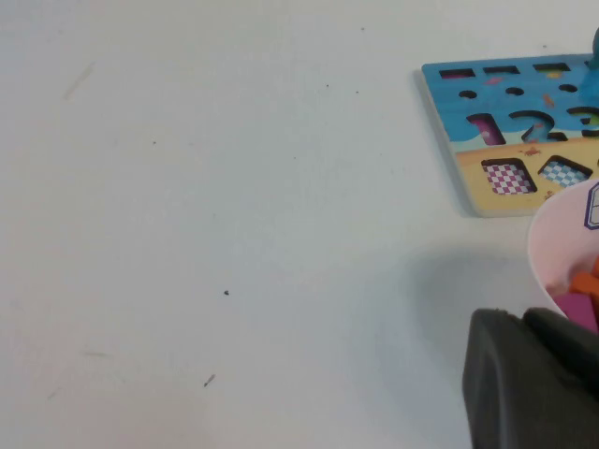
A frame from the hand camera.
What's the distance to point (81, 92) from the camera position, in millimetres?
Looks like 458 mm.

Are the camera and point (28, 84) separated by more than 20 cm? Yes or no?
Yes

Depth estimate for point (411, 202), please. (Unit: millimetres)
Approximately 329 mm.

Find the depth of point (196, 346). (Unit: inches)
I'd estimate 10.3 in.

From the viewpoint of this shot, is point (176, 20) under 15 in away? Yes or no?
No

